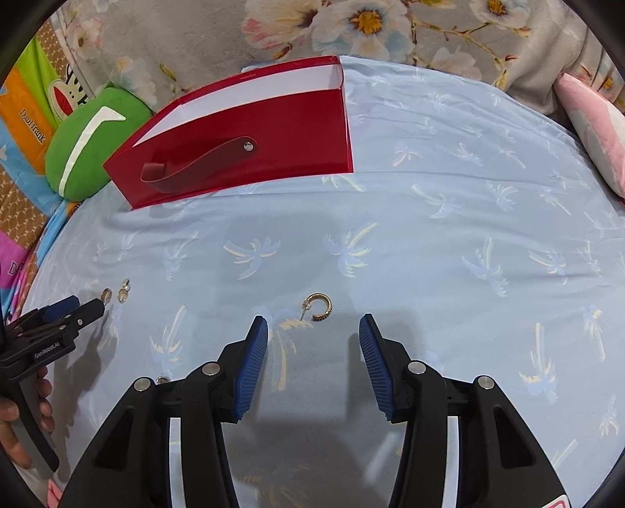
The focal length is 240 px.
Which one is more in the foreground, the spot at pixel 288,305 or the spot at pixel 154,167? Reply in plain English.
Closer: the spot at pixel 288,305

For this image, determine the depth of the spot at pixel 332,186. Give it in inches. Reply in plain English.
It's roughly 8.8 in from the lens.

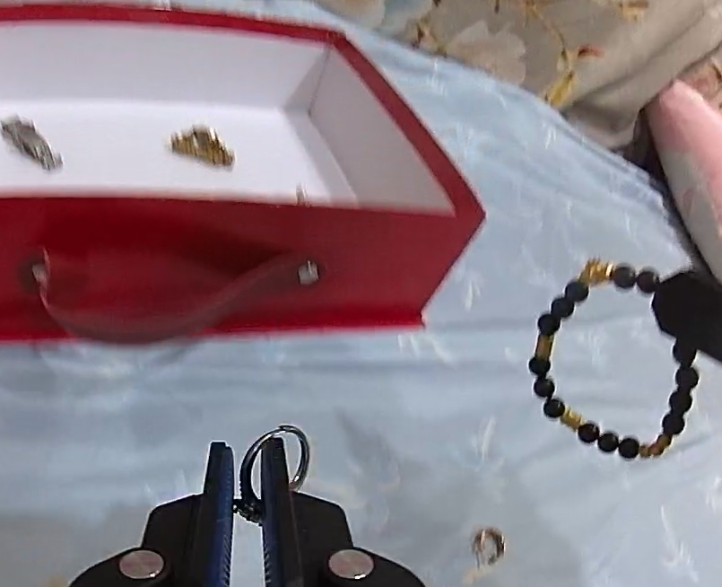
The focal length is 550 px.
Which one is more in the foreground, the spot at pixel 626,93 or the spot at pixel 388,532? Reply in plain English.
Closer: the spot at pixel 388,532

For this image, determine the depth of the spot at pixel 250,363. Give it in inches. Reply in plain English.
It's roughly 11.1 in from the lens.

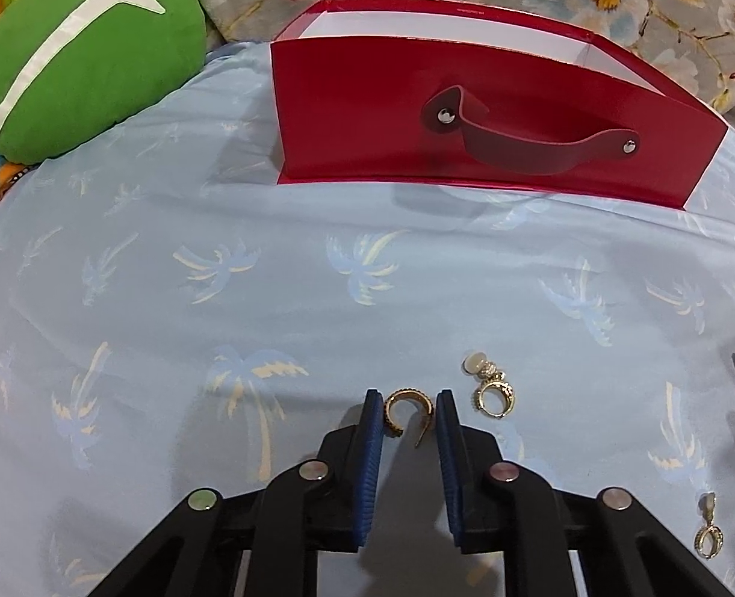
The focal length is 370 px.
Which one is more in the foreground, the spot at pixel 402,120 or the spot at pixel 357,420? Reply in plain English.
Closer: the spot at pixel 357,420

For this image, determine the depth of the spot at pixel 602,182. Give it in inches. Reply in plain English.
It's roughly 8.4 in from the lens.

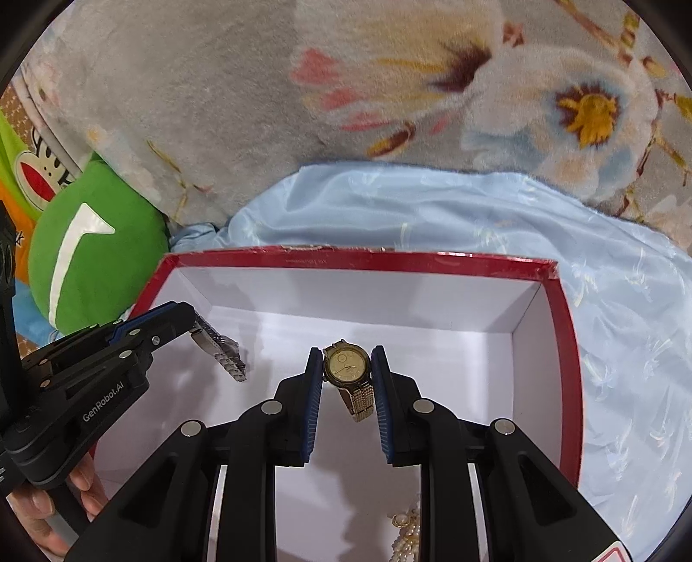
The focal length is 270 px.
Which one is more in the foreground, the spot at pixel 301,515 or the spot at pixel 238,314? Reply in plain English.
Closer: the spot at pixel 301,515

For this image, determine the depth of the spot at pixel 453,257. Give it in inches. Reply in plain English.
It's roughly 5.8 in from the lens.

